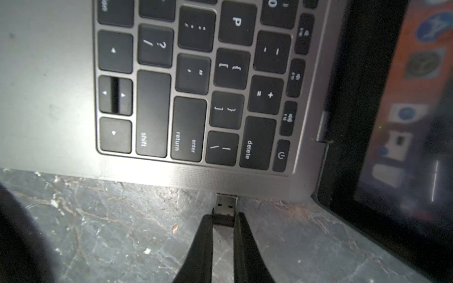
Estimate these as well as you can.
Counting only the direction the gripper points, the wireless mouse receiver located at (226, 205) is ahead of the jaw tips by 0.7 cm.
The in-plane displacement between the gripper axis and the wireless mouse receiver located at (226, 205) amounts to 0.2 cm right and 1.0 cm up.
